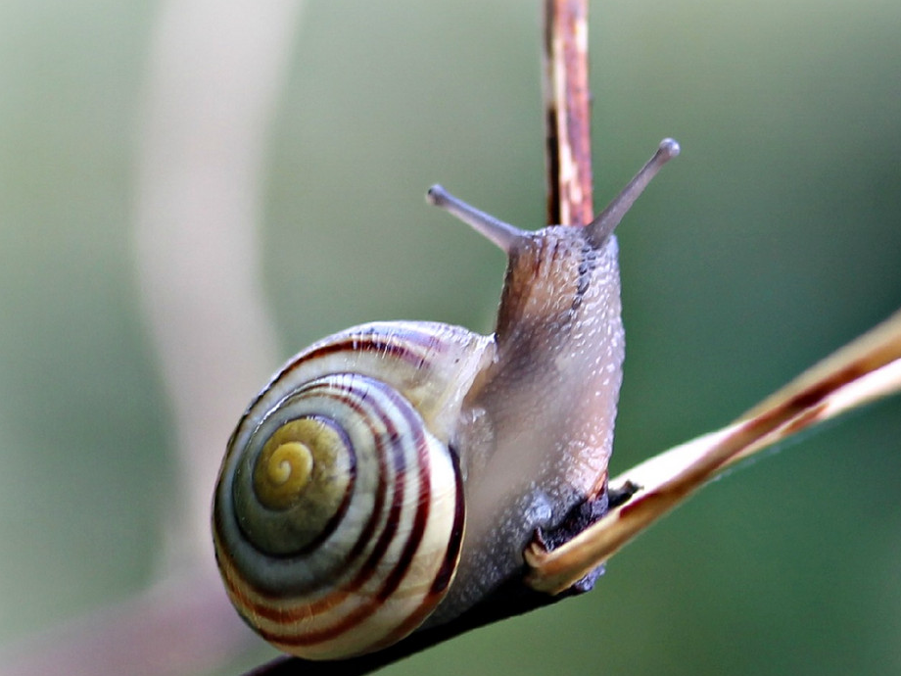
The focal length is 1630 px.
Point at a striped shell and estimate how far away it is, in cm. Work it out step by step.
Location: (348, 489)
Endpoints: (288, 650), (410, 322)
Size in the image = sqrt((410 - 288)^2 + (650 - 322)^2) = 350 px
Actual size: about 2.0 cm
Distance = focal length * actual size / size in the image = 1630 * 2.0 / 350 = 9.3 cm
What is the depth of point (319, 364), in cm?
9.7
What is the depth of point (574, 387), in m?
0.110
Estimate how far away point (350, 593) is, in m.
0.089
